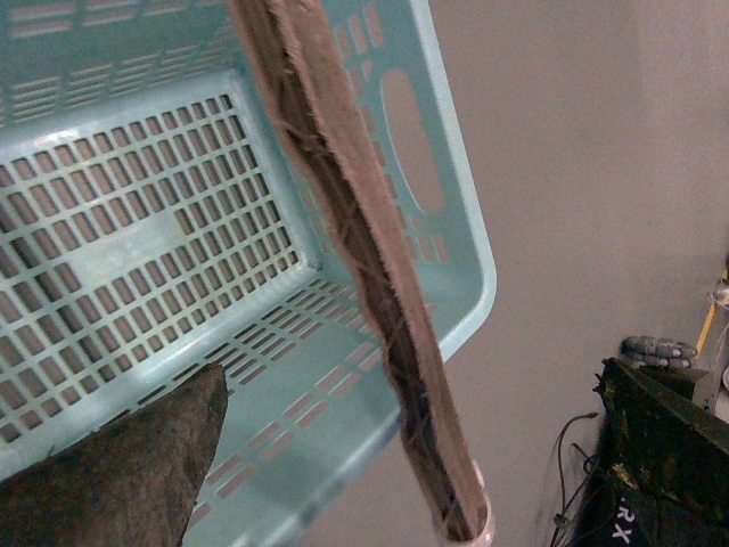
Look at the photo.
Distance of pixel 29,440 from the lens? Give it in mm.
Depth: 323 millimetres.
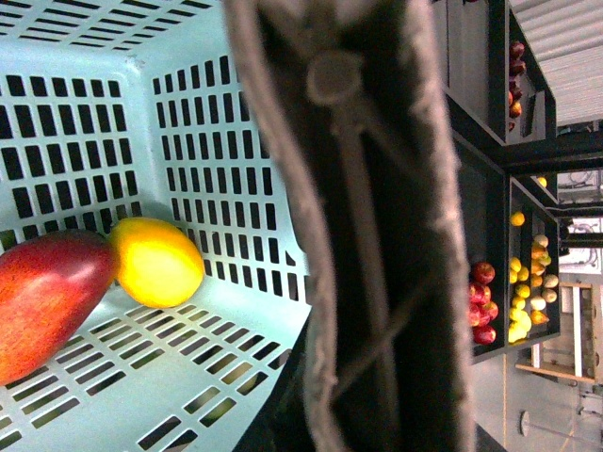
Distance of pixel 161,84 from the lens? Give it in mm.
Depth: 296 millimetres.
